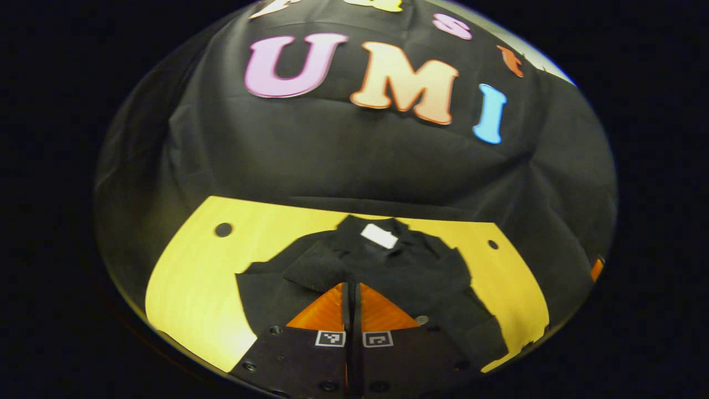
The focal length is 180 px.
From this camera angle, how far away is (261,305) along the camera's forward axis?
21.0cm

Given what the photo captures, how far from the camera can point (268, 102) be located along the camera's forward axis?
42.4cm

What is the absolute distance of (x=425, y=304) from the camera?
25.3 centimetres

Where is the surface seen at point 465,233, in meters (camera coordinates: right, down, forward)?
(0.379, 0.124, 0.504)

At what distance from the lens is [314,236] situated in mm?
385

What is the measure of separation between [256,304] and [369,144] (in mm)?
562

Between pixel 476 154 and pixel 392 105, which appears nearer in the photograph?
pixel 392 105

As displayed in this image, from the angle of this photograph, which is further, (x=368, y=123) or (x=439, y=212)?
(x=439, y=212)

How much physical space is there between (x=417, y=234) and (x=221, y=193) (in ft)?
2.580

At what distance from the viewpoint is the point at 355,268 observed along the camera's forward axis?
1.078 ft

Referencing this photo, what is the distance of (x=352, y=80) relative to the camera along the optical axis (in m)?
0.412

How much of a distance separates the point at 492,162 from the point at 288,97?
864 mm

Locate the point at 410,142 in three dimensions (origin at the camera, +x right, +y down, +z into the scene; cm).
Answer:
(19.2, -22.7, 54.5)

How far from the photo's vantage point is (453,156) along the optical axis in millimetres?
582

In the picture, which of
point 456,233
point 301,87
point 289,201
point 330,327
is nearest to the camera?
point 330,327

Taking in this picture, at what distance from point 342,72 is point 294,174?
16.70 inches

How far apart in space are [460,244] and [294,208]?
50.7cm

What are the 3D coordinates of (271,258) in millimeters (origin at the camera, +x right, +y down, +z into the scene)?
(-166, 129, 307)

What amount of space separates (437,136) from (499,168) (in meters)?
0.419

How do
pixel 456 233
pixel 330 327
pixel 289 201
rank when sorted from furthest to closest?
pixel 289 201, pixel 456 233, pixel 330 327

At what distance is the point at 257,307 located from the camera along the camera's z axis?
0.666ft

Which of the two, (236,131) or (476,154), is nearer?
(236,131)

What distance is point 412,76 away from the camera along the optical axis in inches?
15.95
